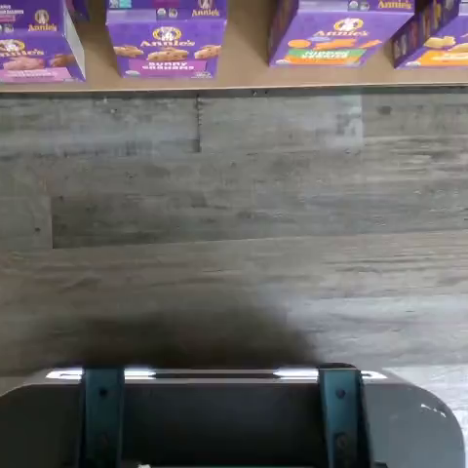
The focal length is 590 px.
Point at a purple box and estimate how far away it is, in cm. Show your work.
Position in the image: (163, 38)
Opposite edges: (111, 39), (222, 39)
Span in pixels = 222 - 111 = 111 px
Actual span: about 13.7 cm
Distance = focal length * actual span / span in pixels = 590 * 13.7 / 111 = 72.8 cm
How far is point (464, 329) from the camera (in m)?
0.941
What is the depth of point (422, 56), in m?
0.832
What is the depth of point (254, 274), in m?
0.937
